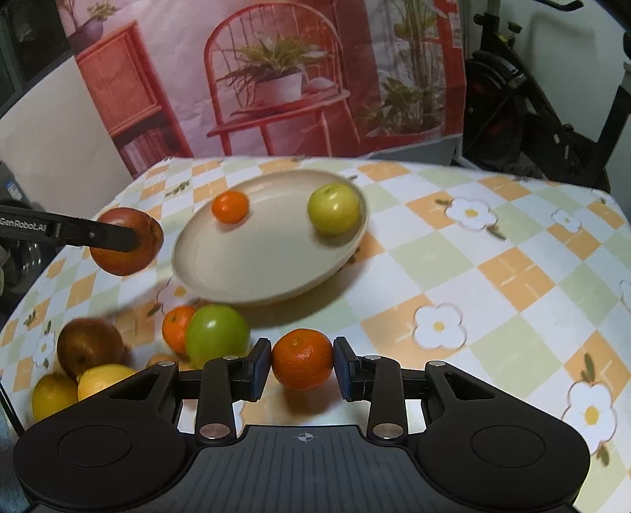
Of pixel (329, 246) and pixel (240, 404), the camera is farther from pixel (329, 246).
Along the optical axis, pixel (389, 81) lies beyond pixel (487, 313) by 61.5 centimeters.
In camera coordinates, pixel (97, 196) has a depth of 102.5 centimeters.
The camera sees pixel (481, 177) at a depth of 30.4 centimeters.
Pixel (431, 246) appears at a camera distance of 24.3 centimeters.
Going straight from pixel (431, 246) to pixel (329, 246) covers 9.3 centimeters.
